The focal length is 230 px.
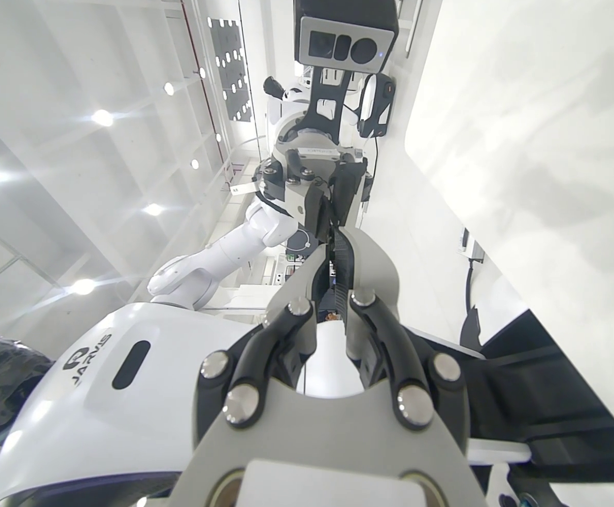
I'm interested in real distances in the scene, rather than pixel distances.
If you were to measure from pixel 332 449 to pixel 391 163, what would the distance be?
113.91 inches

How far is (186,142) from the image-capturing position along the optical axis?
20.081 ft

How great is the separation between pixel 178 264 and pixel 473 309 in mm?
954

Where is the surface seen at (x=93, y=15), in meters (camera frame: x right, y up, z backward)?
(-3.491, 3.935, -3.962)

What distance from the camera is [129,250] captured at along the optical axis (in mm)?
5088

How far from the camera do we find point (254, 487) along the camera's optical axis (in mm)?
49

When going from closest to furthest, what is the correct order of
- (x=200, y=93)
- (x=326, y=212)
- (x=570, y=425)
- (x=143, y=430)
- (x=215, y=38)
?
(x=326, y=212)
(x=143, y=430)
(x=570, y=425)
(x=215, y=38)
(x=200, y=93)

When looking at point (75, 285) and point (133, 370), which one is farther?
point (75, 285)

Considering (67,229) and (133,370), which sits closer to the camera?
(133,370)

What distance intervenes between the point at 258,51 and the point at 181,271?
7.300 m

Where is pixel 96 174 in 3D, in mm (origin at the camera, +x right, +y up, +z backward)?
(-3638, 1402, -4414)

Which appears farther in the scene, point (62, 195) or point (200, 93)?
point (200, 93)

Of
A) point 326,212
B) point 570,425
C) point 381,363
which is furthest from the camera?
point 570,425

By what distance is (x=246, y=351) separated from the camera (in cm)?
7.4

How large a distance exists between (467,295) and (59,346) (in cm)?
597.1

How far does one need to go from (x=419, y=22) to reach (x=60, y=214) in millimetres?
5563

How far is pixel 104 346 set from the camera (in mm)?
398

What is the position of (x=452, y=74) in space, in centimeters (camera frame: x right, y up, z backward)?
(27.4, 33.7, -38.4)

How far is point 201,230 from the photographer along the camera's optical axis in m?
6.824

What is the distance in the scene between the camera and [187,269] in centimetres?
57.0

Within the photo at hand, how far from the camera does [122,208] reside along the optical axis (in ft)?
16.036

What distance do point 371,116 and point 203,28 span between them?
6141mm

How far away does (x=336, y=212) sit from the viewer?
0.160m
